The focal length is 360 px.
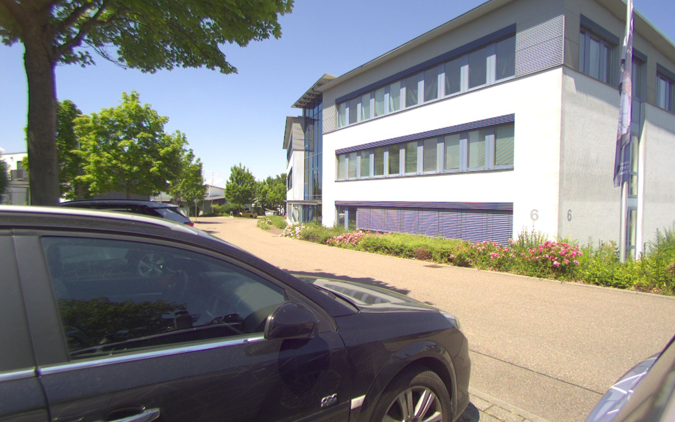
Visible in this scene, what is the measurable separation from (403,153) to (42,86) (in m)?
16.0

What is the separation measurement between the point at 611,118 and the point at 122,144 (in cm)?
2439

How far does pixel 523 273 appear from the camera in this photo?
9.27 metres

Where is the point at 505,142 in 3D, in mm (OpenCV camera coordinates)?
(6495, -2569, 14049)

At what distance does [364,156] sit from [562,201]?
37.1 ft

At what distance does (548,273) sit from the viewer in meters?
8.96

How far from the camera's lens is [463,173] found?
15.4 metres

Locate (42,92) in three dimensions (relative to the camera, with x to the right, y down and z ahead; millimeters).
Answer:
(-3473, -1339, 4192)

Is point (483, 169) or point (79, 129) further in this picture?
point (79, 129)

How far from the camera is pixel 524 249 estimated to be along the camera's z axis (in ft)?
33.1

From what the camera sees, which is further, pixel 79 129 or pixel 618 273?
pixel 79 129

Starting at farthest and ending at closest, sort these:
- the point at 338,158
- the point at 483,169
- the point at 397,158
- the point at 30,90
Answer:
the point at 338,158 → the point at 397,158 → the point at 483,169 → the point at 30,90

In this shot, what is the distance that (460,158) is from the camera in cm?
1588

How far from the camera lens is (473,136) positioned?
15.2 metres

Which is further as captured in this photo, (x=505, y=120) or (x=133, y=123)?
(x=133, y=123)

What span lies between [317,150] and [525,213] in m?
18.4

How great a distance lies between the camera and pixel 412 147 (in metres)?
18.1

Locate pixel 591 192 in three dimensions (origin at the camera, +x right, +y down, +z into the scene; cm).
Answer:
(933, -65, 1337)

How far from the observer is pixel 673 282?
7370 millimetres

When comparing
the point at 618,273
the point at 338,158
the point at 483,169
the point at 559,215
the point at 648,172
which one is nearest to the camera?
the point at 618,273

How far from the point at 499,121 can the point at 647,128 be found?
7992mm

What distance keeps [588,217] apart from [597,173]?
67.4 inches

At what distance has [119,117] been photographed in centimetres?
2183
